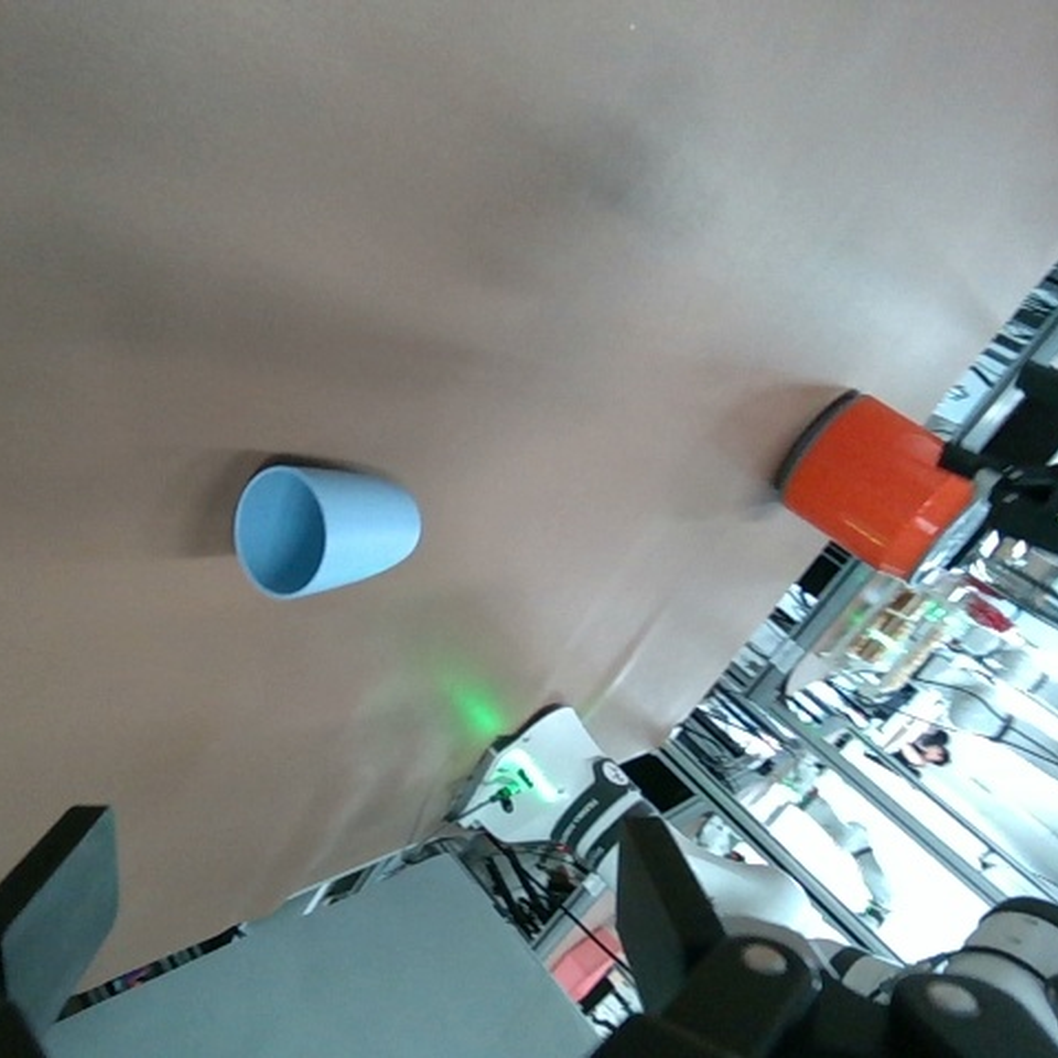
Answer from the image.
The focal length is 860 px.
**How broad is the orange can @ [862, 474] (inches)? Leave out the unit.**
8.0

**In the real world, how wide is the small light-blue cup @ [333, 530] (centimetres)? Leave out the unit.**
7.3

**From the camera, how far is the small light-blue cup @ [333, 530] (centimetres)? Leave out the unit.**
50.5

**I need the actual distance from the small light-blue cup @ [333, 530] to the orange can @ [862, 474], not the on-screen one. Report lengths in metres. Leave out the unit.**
0.833

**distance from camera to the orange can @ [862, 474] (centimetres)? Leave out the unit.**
107.0

